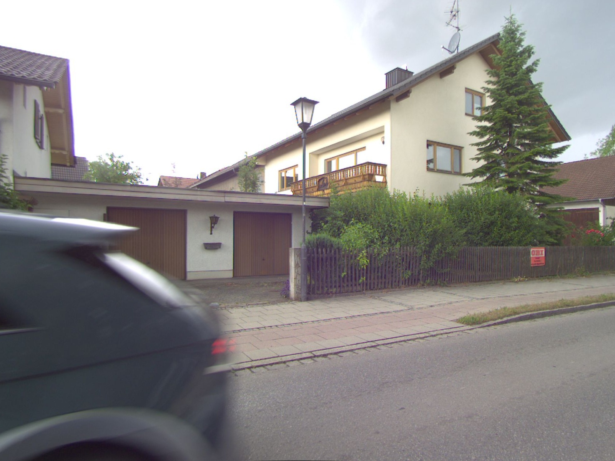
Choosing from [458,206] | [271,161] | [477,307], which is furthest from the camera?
[271,161]

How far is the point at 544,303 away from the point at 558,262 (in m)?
7.46

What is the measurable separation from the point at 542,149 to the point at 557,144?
0.64 metres

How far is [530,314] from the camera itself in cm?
718

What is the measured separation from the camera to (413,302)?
797 centimetres

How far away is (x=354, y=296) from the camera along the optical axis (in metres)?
8.55

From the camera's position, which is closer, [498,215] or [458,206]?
[498,215]

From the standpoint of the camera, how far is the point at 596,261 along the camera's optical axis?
1529 cm

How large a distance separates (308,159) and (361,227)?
11594 mm

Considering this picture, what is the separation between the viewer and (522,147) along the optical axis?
1568 centimetres

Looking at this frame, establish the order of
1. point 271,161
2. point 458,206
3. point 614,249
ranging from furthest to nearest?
point 271,161
point 614,249
point 458,206

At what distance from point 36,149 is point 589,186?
39.1 m

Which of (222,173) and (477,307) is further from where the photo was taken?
(222,173)

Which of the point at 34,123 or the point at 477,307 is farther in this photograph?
the point at 34,123

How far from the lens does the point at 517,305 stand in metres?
7.51

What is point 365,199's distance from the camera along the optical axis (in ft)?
40.0

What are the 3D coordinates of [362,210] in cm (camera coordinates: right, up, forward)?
(181, 62, 1244)

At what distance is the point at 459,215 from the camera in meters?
13.8

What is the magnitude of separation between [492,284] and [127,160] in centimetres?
2603

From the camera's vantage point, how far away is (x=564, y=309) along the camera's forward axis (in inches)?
308

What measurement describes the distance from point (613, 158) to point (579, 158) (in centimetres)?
352

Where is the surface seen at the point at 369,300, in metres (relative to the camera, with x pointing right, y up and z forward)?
(1.34, -1.44, 8.13)

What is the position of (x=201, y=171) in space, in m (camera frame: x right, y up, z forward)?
(-15.75, 8.52, 56.39)
